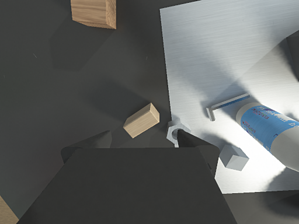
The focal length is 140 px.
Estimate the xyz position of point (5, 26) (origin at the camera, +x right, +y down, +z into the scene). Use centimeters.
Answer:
(-21.7, -12.9, 20.9)

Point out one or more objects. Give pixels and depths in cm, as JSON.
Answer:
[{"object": "block", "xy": [234, 157], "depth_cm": 24.0}, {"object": "hex key", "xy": [224, 104], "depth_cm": 22.7}, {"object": "bottle", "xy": [272, 132], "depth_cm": 16.9}, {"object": "nut", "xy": [175, 125], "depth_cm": 23.4}]

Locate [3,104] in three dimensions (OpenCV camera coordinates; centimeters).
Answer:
(-27.7, -1.4, 26.2)

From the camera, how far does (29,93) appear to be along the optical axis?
9.83 inches

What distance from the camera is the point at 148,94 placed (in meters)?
0.237

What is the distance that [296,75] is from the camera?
8.27 inches

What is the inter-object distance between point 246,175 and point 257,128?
6.40 inches

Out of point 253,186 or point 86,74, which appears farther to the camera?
point 253,186

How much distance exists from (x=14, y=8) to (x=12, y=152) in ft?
0.931

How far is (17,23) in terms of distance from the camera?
0.207m

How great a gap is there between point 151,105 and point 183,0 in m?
0.152

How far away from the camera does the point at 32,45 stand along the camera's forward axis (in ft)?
0.714

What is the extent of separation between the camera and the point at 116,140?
0.279m

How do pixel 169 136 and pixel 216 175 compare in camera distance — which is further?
pixel 216 175

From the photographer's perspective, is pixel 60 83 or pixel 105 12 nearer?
pixel 105 12

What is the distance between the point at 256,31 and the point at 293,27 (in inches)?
1.84

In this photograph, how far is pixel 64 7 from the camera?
7.68 inches

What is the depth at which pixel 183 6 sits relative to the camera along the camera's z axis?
186mm
